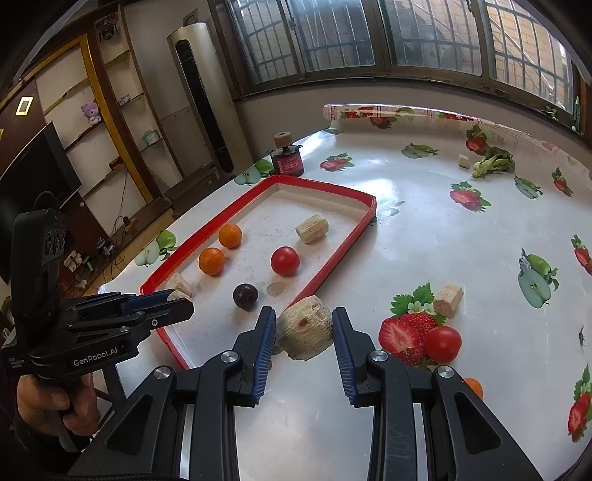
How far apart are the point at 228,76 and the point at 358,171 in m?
1.972

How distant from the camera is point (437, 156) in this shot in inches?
15.65

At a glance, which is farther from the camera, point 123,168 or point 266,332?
point 123,168

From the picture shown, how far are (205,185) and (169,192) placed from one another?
0.950ft

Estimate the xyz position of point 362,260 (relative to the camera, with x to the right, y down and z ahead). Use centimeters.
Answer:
(6.9, 0.7, 25.5)

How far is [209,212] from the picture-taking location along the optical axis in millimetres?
398

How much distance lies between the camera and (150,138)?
4.701 feet

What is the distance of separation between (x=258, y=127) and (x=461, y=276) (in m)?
2.091

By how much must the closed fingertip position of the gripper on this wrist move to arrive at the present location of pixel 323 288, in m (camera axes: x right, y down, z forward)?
(0.022, -0.001, 0.113)

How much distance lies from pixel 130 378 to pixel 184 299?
0.173 meters

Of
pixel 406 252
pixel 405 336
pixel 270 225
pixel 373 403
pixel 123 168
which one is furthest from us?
pixel 123 168

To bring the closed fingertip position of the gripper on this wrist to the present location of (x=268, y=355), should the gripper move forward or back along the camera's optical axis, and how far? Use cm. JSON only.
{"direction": "back", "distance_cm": 3.8}

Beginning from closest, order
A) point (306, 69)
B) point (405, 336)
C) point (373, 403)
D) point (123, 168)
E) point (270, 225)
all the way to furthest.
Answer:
point (373, 403) < point (405, 336) < point (270, 225) < point (306, 69) < point (123, 168)

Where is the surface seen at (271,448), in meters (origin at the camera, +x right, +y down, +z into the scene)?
(-0.025, 0.161, 0.138)

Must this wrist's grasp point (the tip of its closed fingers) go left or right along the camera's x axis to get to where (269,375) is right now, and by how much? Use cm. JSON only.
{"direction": "left", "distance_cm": 3.0}

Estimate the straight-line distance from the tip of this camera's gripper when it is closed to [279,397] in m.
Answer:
0.099

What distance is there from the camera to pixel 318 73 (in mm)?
1260

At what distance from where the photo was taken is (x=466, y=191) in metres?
0.299

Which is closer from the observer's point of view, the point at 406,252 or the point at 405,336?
the point at 405,336

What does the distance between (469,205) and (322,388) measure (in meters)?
0.326

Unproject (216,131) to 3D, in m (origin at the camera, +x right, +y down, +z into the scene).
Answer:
(-0.717, -1.035, 1.620)

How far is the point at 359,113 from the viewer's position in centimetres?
47.1

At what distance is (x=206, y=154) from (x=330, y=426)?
2318 millimetres

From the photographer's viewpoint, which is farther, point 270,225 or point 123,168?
point 123,168

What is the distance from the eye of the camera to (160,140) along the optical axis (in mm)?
1494

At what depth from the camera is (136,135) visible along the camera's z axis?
1.376m

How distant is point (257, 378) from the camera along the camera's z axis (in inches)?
2.93
